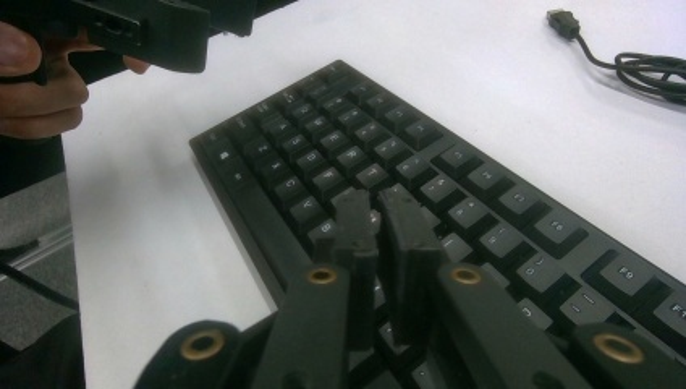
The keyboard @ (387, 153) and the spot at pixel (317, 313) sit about 14.3 cm from each other.
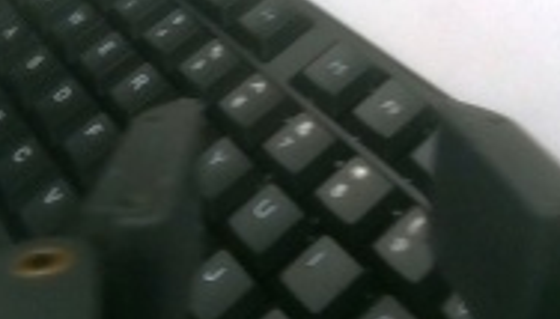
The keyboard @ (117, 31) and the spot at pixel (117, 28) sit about 0.1 cm from each other.
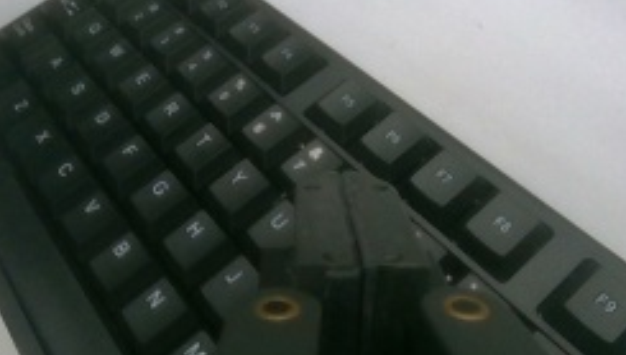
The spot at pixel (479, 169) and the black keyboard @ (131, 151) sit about 10.2 cm from each other.
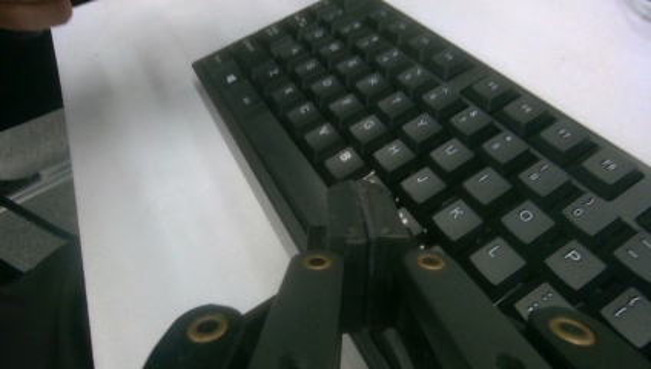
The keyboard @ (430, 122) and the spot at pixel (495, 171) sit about 3.4 cm from each other.
